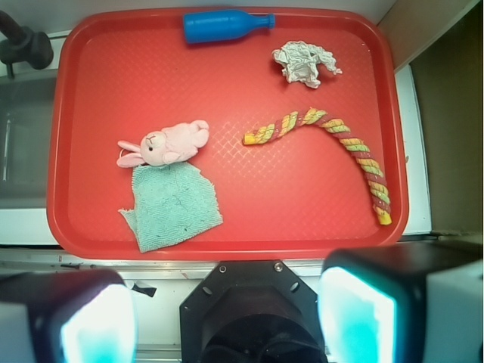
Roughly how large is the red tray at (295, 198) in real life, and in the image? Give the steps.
Physical size ≈ 40.0 cm
Opposite edges: (52, 136), (400, 132)
Size in pixels = √((400 - 52)² + (136 - 132)²) = 348 px
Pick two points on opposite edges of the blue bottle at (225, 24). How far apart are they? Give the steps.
Physical size ≈ 11.0 cm
Opposite edges: (185, 29), (275, 19)
Size in pixels = √((275 - 185)² + (29 - 19)²) = 91 px
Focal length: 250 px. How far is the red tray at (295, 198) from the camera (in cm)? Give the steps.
Distance = focal length · physical size / size in pixels = 250 · 40.0 / 348 = 28.7 cm
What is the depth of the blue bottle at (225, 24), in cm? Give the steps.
Distance = focal length · physical size / size in pixels = 250 · 11.0 / 91 = 30.2 cm
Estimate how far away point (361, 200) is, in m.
0.28
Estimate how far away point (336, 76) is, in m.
0.30
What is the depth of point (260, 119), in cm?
29.2
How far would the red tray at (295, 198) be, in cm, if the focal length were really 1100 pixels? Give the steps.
Distance = focal length · physical size / size in pixels = 1100 · 40.0 / 348 = 126.4 cm
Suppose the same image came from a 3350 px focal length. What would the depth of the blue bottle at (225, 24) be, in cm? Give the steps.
Distance = focal length · physical size / size in pixels = 3350 · 11.0 / 91 = 404.9 cm
